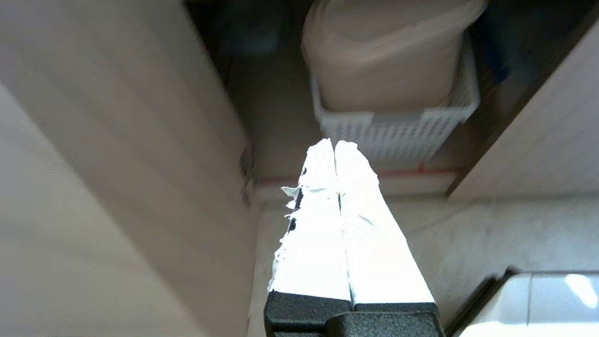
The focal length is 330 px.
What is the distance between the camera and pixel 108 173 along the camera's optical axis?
26.6cm

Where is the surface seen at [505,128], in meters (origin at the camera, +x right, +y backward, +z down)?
(0.276, -0.430, -0.054)

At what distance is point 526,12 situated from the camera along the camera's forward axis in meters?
0.558

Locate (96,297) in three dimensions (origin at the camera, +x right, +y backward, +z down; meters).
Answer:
(-0.158, -0.254, 0.100)

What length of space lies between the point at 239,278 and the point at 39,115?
17.27 inches

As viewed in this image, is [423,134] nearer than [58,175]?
No

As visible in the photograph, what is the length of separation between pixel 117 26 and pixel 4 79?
0.111 meters

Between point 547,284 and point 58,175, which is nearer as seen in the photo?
point 58,175

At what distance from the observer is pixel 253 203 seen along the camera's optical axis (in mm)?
657

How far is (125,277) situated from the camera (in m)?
0.285

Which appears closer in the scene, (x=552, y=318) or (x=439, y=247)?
(x=552, y=318)

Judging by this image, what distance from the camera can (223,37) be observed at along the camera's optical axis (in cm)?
89.1

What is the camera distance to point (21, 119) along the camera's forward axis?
0.645ft

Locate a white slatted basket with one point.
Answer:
(393, 133)

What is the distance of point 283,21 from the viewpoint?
0.903 metres

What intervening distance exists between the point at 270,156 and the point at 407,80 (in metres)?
0.342

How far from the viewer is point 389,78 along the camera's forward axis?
0.480m
